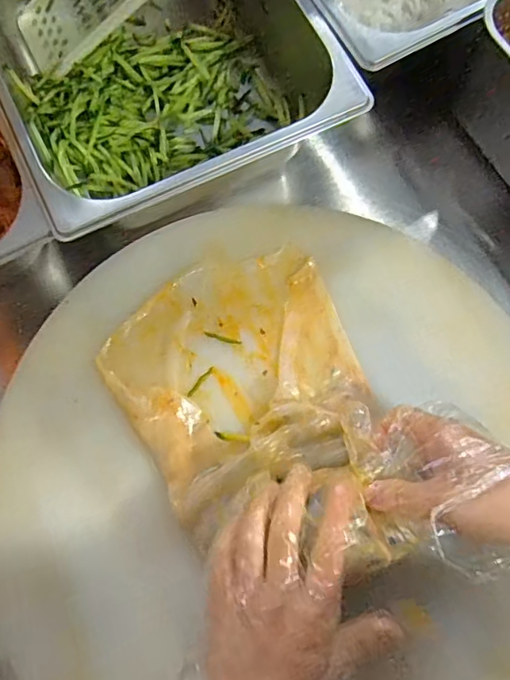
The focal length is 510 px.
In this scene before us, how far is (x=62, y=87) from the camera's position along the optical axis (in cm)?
45.5

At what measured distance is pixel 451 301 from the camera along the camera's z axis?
45.2cm

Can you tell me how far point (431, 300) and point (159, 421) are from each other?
0.833 ft

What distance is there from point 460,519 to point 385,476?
0.053 meters

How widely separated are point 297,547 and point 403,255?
0.257 meters

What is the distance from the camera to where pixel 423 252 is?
45.1 cm

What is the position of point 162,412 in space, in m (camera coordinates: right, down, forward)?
(-0.075, 0.058, 0.419)

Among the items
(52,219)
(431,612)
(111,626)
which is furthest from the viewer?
(431,612)

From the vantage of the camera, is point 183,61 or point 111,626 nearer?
point 111,626

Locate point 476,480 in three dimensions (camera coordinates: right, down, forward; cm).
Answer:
(13.4, 8.4, 33.3)

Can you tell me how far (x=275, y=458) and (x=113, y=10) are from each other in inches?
16.38

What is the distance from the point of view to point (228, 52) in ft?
1.581

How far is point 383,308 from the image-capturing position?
46.9cm

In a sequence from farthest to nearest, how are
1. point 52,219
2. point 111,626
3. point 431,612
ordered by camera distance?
point 431,612 → point 111,626 → point 52,219

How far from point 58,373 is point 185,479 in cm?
13.8

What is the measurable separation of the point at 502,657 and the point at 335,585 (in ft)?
0.607

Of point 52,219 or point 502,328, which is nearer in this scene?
point 52,219

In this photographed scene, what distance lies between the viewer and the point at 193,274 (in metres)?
0.443

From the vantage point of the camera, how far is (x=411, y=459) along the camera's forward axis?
14.81 inches

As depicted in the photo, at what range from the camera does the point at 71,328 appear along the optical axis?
1.432ft

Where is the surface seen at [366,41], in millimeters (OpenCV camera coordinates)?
(88, -237, 394)

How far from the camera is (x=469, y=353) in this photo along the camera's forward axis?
1.494 feet
